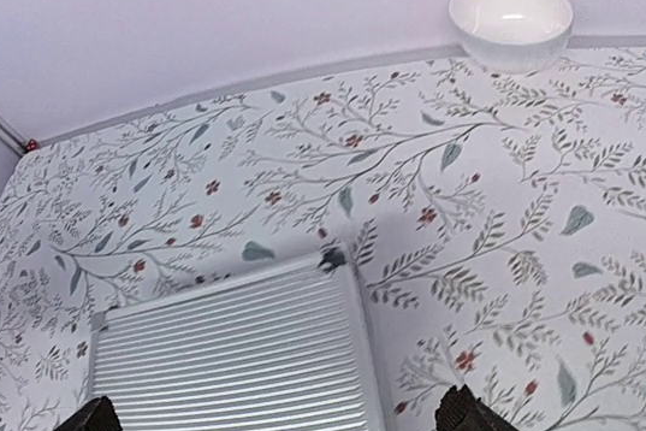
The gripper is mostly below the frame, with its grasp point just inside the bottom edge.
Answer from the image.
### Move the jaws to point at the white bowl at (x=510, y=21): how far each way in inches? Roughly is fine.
Right: 9 in, up: 5 in

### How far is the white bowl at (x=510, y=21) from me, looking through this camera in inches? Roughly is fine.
12 in

